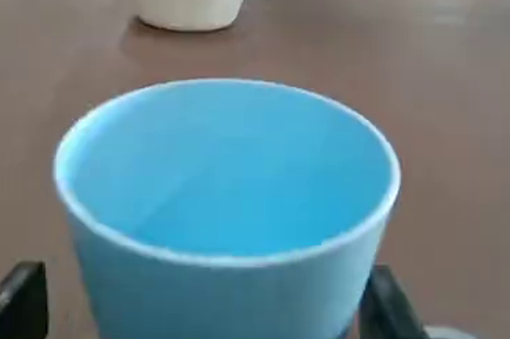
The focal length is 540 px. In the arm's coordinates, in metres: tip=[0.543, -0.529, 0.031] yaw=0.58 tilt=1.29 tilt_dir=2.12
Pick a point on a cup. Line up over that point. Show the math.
Cup: at (226, 228)
Spot straight below the gripper: (207, 272)
Gap right in the image ~ 0.005 m
Gap up in the image ~ 0.004 m
Image right, in the arm's axes = (cos(yaw), sin(yaw)) = (cos(0.58), sin(0.58)) = (0.836, 0.548)
Image up, in the arm's axes = (-sin(yaw), cos(yaw)) = (-0.548, 0.836)
Move = gap right * image right + gap up * image up = 0.005 * (0.836, 0.548) + 0.004 * (-0.548, 0.836) = (0.002, 0.006) m
Target = tip + move = (0.543, -0.529) + (0.002, 0.006) = (0.545, -0.523) m
Distance to move = sqrt(0.002**2 + 0.006**2) = 0.006 m
Lined up already (within 0.02 m)? 0.006 < 0.02, so yes
